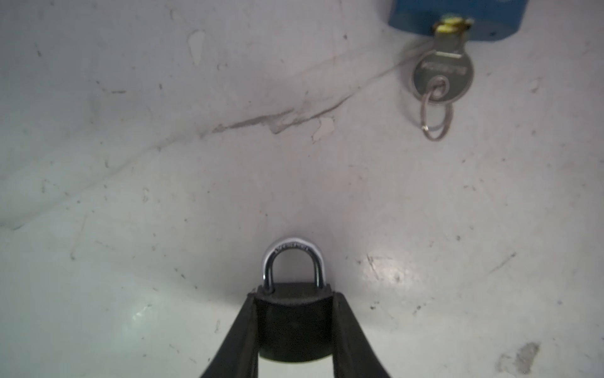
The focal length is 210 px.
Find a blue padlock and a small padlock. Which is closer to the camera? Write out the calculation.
Blue padlock: at (495, 16), depth ≈ 6.2 cm
Small padlock: at (294, 305), depth ≈ 8.3 cm
Comparison: 6.2 < 8.3
Closer: blue padlock
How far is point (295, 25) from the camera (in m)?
0.076
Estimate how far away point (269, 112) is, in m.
0.083
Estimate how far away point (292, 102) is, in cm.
8.2
